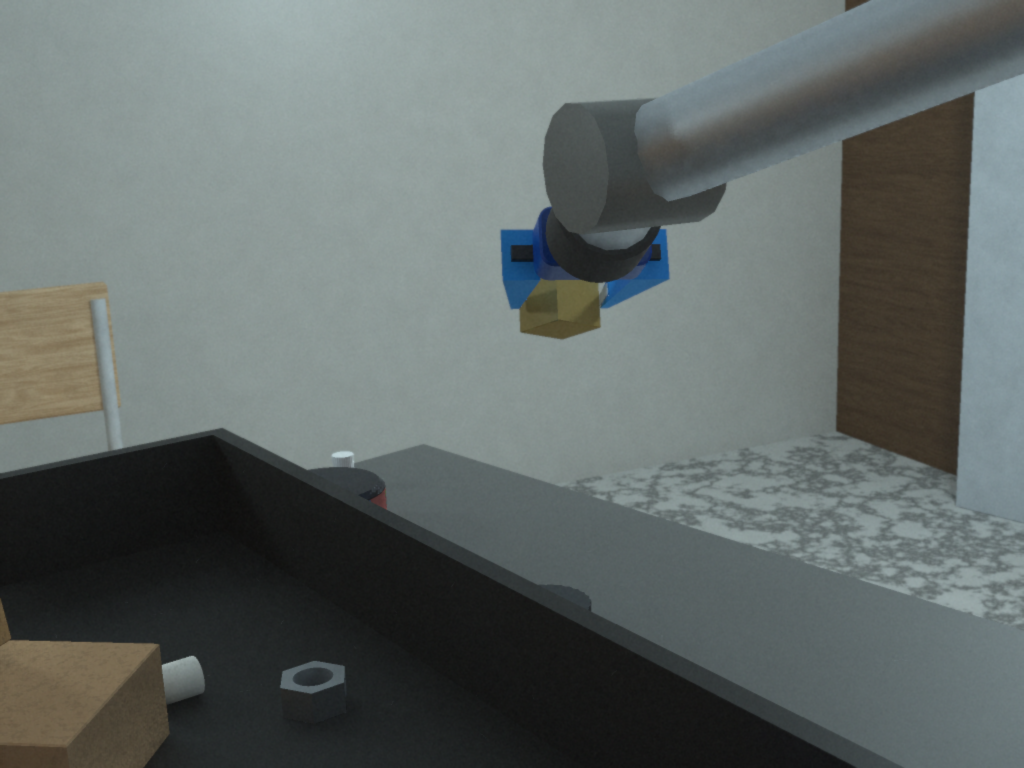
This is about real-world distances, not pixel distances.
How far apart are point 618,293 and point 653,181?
25.0 centimetres

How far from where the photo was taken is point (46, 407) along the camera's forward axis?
2492 millimetres

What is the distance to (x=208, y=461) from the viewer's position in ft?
3.007

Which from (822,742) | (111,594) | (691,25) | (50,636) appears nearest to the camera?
(822,742)

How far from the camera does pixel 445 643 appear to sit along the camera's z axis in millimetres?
691

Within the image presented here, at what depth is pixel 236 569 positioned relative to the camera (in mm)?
859

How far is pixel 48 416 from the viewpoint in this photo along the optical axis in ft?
8.195

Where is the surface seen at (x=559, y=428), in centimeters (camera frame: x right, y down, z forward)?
(14.0, 13.1, 383.7)

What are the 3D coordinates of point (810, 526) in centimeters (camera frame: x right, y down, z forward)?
(79.2, 37.8, 344.6)

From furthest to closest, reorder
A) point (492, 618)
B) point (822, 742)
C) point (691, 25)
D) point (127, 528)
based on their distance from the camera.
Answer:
point (691, 25) → point (127, 528) → point (492, 618) → point (822, 742)

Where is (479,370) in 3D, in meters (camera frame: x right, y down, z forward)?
(-0.092, -0.038, 3.687)

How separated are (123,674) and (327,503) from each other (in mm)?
200

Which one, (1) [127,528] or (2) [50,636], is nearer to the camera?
(2) [50,636]

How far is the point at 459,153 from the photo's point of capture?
11.572 ft

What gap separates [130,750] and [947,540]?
300.6cm

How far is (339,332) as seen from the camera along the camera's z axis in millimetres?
3488

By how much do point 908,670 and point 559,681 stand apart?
0.209 m

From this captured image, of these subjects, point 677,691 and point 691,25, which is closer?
point 677,691

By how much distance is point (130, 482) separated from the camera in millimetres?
886

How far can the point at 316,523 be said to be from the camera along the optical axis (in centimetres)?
79.9

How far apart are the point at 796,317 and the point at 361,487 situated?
3373 mm

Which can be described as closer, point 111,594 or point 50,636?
point 50,636

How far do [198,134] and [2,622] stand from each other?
2.758 metres
